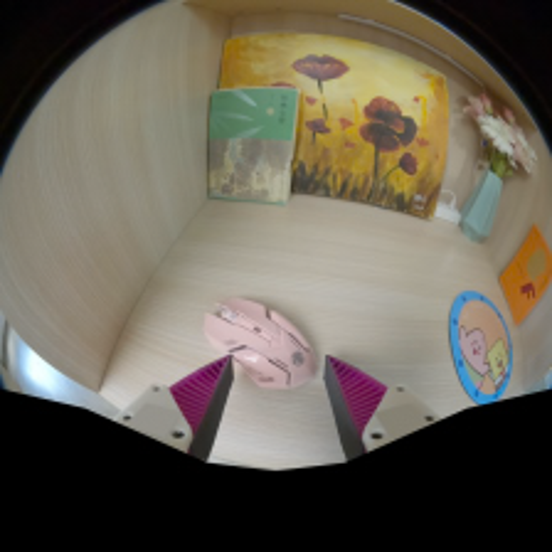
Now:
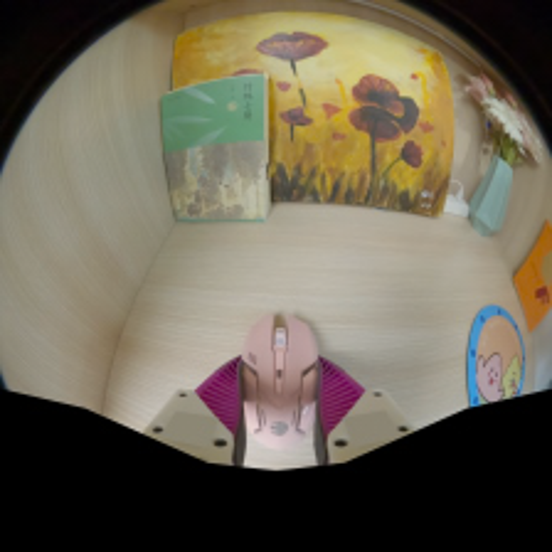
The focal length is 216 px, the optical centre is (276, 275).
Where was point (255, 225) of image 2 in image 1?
[276, 207]
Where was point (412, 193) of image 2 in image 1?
[407, 196]
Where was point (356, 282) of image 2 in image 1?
[354, 253]
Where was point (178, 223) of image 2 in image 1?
[211, 199]
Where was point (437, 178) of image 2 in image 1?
[429, 185]
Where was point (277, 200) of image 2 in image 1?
[295, 191]
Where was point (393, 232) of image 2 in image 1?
[388, 225]
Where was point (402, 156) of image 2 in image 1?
[400, 164]
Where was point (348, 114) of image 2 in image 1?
[359, 128]
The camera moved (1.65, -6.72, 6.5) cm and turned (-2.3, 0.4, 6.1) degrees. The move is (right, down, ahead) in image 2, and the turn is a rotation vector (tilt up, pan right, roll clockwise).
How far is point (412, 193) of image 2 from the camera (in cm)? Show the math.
Match in image 1: (407, 196)
Lens distortion: too large to triangulate
Depth by eye ~ 30.4 cm
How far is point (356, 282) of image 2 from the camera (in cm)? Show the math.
Match in image 1: (354, 253)
Lens distortion: small
With the camera's turn undone = (354, 253) rotated by (2.3, -0.4, -6.1) degrees = (349, 236)
Parallax in y = 236 - 282 = -46 px
Pixels from centre = 236 - 275 = -39 px
Depth = (focal length * move down - pixels from centre * move ahead) / parallax = (216 * (-6.72) - (-39) * 6.5) / (-46) = (-1451.52 - (-253.5)) / (-46) = -1198.02 / (-46) = 26.0 cm
